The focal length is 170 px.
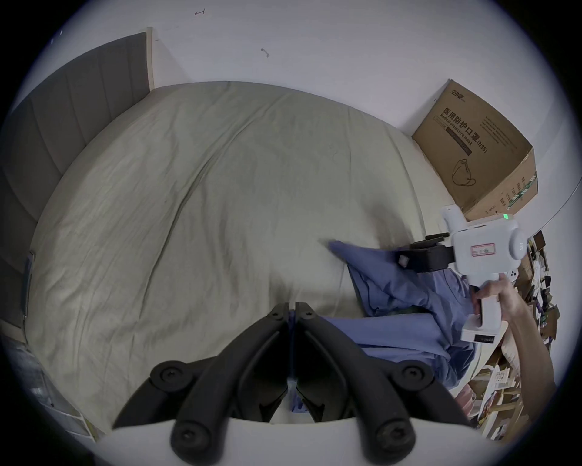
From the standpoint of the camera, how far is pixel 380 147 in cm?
49.3

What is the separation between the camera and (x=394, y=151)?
52.1cm

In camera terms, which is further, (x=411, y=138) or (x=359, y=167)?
(x=411, y=138)

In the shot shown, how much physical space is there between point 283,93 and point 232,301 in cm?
74.9

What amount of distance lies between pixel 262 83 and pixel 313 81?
239 mm

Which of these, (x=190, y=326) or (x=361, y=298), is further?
(x=361, y=298)

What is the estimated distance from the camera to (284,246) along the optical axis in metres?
0.236

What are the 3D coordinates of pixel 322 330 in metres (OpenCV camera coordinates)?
(0.015, 0.047, 0.074)

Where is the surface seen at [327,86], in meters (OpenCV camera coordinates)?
(0.171, -0.702, 0.614)

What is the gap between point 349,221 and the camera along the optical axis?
0.287 m

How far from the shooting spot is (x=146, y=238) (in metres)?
0.189

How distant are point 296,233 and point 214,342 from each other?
180 mm

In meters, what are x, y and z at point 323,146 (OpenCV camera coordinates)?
(0.079, -0.215, 0.387)

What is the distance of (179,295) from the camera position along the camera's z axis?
0.561ft

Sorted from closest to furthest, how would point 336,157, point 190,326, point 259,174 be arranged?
point 190,326
point 259,174
point 336,157

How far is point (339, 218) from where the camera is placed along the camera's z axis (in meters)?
0.283

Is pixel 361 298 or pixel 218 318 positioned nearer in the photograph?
pixel 218 318

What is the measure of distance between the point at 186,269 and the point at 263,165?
221 millimetres

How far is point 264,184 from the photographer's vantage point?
0.921 ft

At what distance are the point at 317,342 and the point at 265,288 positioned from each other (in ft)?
0.468

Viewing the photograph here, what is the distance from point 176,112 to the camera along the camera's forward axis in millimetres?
355

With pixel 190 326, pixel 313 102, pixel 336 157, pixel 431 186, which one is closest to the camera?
pixel 190 326

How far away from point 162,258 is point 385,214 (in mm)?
394
